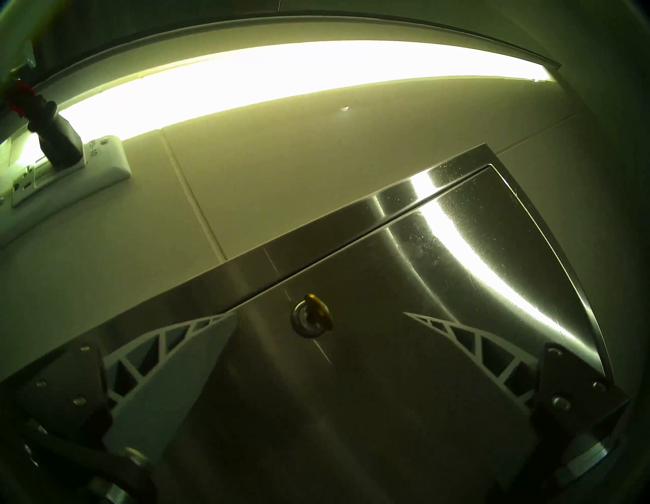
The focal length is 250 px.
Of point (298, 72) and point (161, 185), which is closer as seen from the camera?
point (161, 185)

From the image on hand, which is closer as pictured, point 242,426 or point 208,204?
point 242,426

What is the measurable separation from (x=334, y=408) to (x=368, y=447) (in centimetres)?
3.0

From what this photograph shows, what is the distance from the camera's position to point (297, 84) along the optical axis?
0.725ft

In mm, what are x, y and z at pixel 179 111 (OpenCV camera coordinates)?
(-112, -110, 179)

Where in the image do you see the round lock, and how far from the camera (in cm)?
(306,321), 13.9 cm

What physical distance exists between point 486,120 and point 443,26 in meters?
0.138

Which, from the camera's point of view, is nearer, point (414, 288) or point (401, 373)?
point (401, 373)

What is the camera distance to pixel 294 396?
12.4 cm

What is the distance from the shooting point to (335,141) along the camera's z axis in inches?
8.08

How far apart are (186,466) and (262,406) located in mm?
49

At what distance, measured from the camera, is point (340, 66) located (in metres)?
0.241

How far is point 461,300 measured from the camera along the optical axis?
6.73 inches

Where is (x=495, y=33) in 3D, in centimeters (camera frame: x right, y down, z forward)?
(30.1, -37.3, 32.3)

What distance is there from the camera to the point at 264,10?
0.160 metres

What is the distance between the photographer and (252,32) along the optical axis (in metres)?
0.170

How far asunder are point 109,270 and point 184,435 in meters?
0.097

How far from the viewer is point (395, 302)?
158mm
